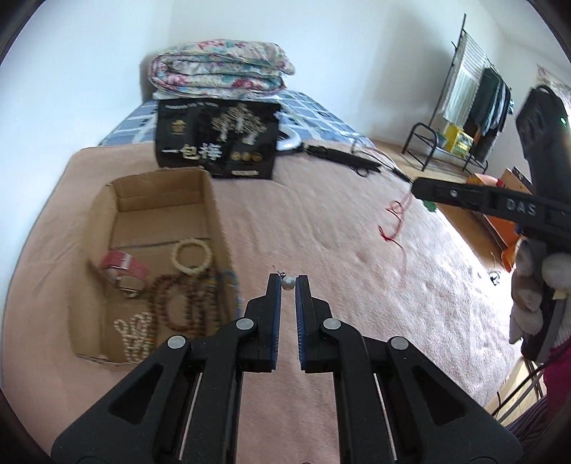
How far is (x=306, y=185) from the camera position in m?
0.440

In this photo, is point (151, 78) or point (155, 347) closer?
point (155, 347)

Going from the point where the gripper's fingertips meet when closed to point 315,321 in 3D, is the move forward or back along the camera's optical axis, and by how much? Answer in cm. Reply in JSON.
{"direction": "back", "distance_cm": 4.9}

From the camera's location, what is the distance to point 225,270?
214 millimetres

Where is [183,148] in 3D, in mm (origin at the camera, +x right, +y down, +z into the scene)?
(-185, -138, 350)

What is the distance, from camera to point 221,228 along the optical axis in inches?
9.03

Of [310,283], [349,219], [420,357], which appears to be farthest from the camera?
[349,219]

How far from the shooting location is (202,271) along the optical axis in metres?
0.247

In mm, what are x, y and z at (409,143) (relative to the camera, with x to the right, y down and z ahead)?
(1320, -872, 1970)

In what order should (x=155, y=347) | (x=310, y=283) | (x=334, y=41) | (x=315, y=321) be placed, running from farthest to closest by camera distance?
(x=334, y=41), (x=310, y=283), (x=155, y=347), (x=315, y=321)

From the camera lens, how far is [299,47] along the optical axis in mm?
1199

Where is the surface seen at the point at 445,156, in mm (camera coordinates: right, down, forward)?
(1933, -836, 2064)

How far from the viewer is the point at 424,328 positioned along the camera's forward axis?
9.63 inches

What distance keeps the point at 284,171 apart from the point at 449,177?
7.167ft

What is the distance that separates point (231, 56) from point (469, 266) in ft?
3.906

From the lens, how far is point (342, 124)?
0.935 metres

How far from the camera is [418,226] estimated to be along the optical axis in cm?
41.7

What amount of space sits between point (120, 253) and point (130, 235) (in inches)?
3.74

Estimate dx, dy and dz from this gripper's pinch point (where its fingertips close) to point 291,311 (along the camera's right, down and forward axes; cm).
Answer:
(0.6, 6.5, 10.9)

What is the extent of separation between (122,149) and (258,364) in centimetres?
58.6

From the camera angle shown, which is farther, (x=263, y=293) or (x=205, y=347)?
(x=263, y=293)

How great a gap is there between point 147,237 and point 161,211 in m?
0.056

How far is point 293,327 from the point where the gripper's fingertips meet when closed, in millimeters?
123

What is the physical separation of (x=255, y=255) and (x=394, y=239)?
0.253m

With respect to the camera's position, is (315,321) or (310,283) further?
(310,283)

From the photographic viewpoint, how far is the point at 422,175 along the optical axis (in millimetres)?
1570

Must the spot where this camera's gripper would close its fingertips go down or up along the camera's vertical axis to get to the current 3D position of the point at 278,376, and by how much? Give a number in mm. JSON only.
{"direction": "down", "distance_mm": 117}
